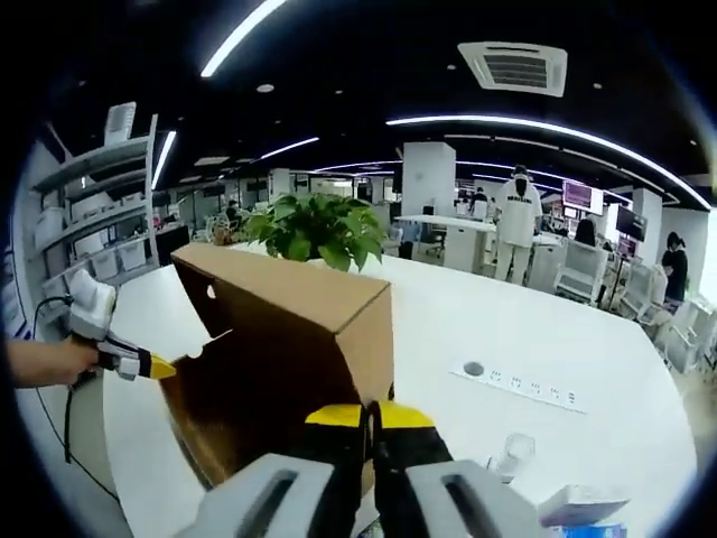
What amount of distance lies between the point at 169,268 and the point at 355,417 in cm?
151.1

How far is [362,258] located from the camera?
63.4cm

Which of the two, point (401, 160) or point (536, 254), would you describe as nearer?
point (536, 254)

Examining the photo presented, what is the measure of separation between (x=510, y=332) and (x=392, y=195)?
18.859ft

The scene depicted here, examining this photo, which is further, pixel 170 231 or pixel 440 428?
pixel 170 231

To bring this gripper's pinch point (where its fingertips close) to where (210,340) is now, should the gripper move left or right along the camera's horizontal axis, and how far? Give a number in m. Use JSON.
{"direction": "left", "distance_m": 0.378}

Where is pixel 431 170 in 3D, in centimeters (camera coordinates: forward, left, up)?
(478.6, -142.0, 273.6)

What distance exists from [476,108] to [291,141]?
3.98 metres

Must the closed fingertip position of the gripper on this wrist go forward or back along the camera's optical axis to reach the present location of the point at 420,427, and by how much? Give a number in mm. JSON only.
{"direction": "back", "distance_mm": 46}

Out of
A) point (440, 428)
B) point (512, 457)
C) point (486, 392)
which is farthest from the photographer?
point (486, 392)

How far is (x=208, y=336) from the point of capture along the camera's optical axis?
1.500 feet

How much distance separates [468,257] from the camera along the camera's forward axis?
2.90 m

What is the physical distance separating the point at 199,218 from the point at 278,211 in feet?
21.35

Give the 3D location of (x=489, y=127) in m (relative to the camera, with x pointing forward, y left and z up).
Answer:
(3.483, -2.409, 3.303)

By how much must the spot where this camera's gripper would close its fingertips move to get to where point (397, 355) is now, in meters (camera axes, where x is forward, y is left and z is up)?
(0.306, -0.041, -0.068)

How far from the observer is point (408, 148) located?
15.815 feet

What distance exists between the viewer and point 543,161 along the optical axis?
13.535ft

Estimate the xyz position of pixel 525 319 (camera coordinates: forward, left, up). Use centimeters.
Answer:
(55.1, -43.4, -8.2)

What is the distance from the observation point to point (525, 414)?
27.3 cm

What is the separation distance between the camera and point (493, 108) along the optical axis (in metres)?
2.49

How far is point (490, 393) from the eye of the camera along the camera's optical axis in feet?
1.07

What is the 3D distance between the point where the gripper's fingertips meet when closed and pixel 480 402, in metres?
0.27

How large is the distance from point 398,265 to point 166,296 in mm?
972

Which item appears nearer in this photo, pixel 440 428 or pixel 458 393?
pixel 440 428

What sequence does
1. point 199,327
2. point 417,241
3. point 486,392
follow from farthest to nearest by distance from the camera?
point 417,241 > point 199,327 > point 486,392

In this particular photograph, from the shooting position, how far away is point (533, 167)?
434.4cm

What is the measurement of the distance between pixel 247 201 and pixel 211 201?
1.07 metres
